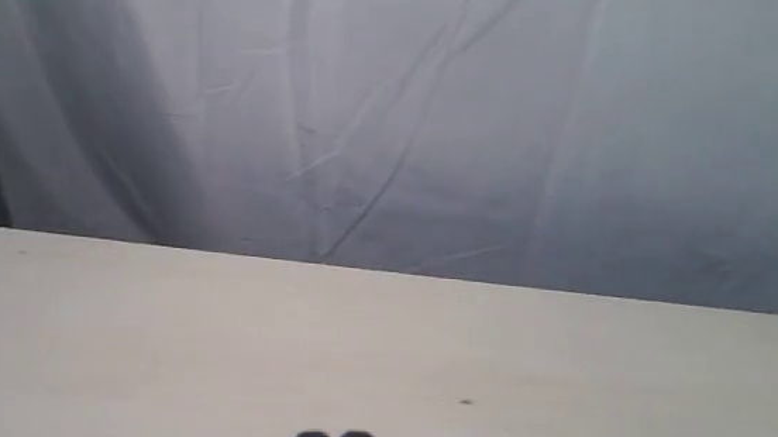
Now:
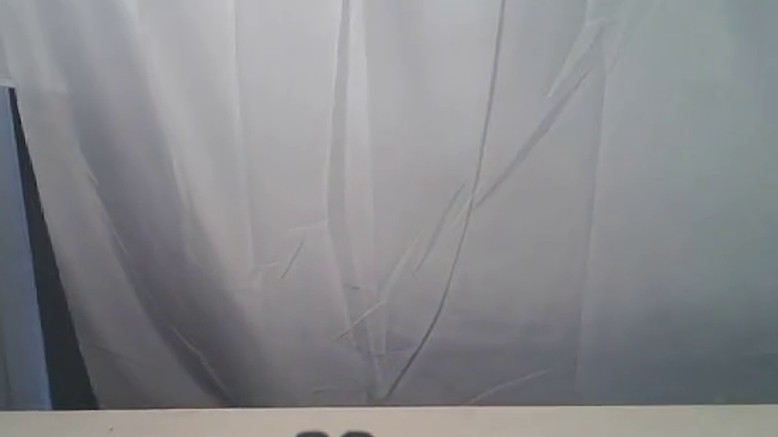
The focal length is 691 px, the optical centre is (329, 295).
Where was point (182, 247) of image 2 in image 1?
[116, 53]
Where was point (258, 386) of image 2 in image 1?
[191, 225]
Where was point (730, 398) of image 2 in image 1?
[665, 293]
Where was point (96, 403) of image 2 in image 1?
[9, 218]
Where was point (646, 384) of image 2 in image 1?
[588, 270]
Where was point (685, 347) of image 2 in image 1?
[635, 238]
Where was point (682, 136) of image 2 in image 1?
[690, 8]
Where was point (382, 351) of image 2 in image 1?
[329, 205]
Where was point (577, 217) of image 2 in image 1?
[560, 85]
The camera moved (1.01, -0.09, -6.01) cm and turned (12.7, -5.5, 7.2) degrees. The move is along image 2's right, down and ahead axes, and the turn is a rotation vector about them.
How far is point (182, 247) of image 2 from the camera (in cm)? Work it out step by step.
Same point in image 1: (116, 53)
Lens distortion: small
Corrected for the turn = (116, 53) rotated by (-12.7, 5.5, -7.2) degrees = (178, 241)
Shift in y = 241 − 247 = -6 px, too small to triangulate
Depth by eye ≈ 87.4 cm
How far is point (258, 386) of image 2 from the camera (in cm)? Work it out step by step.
Same point in image 1: (191, 225)
Lens distortion: small
Corrected for the turn = (191, 225) rotated by (-12.7, 5.5, -7.2) degrees = (261, 392)
Shift in y = 392 − 386 = 6 px, too small to triangulate
Depth by eye ≈ 92.9 cm
